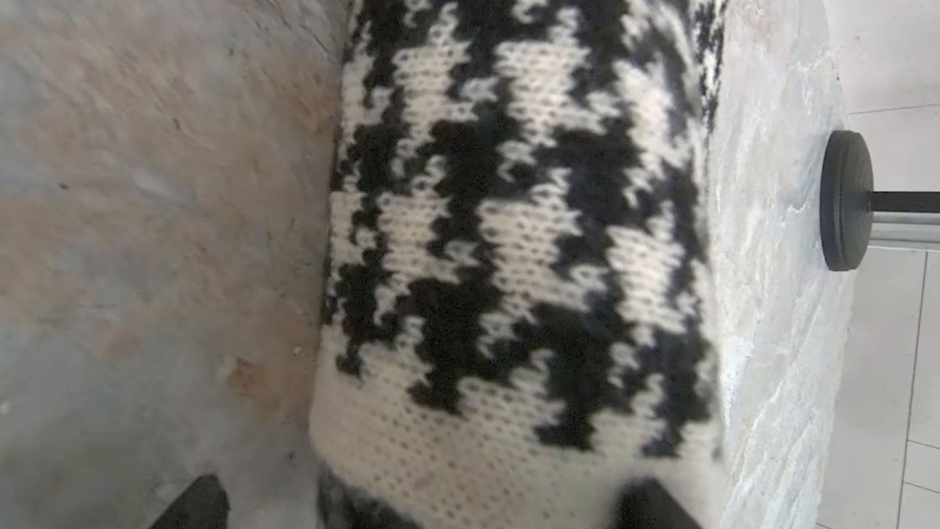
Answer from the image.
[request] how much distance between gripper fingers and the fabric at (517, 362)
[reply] 3.4 centimetres
